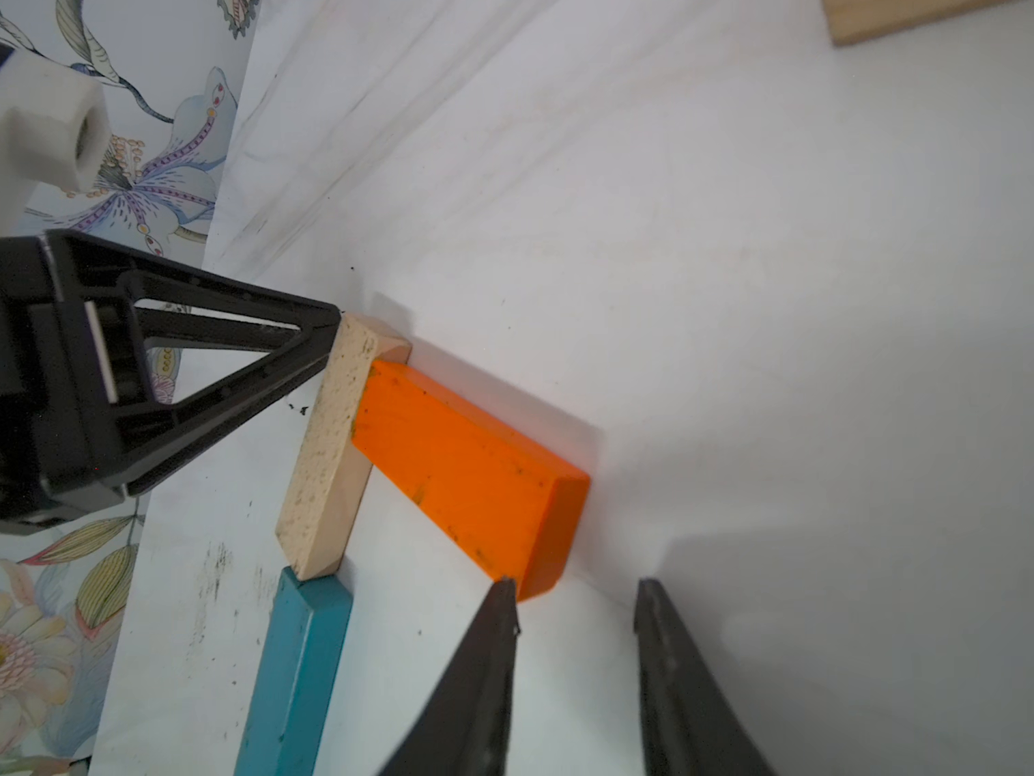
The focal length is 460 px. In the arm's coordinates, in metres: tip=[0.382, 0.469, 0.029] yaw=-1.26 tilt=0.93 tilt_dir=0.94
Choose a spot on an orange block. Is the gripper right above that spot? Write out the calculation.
Orange block: at (493, 487)
Going straight down, the gripper lands at: (602, 600)
Offset right in the image ≈ -0.018 m
Offset up in the image ≈ 0.023 m
Image right, in the arm's axes = (cos(yaw), sin(yaw)) = (cos(-1.26), sin(-1.26)) = (0.306, -0.952)
Image up, in the arm's axes = (-sin(yaw), cos(yaw)) = (0.952, 0.306)
Move = offset right · image right + offset up · image up = -0.018 · (0.306, -0.952) + 0.023 · (0.952, 0.306) = (0.016, 0.024) m
Target = tip + move = (0.382, 0.469) + (0.016, 0.024) = (0.398, 0.493) m
Distance to move = √(0.016² + 0.024²) = 0.029 m
Lined up (within 0.02 m)? 0.029 ≥ 0.02, so no
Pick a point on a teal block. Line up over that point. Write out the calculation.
Teal block: at (310, 606)
Going straight down, the gripper lands at: (602, 600)
Offset right in the image ≈ -0.108 m
Offset up in the image ≈ -0.016 m
Image right, in the arm's axes = (cos(yaw), sin(yaw)) = (cos(-1.26), sin(-1.26)) = (0.306, -0.952)
Image up, in the arm's axes = (-sin(yaw), cos(yaw)) = (0.952, 0.306)
Move = offset right · image right + offset up · image up = -0.108 · (0.306, -0.952) + (-0.016) · (0.952, 0.306) = (-0.048, 0.098) m
Target = tip + move = (0.382, 0.469) + (-0.048, 0.098) = (0.334, 0.567) m
Distance to move = √((-0.048)² + 0.098²) = 0.109 m
Lined up to begin with (within 0.02 m)? 0.109 ≥ 0.02, so no
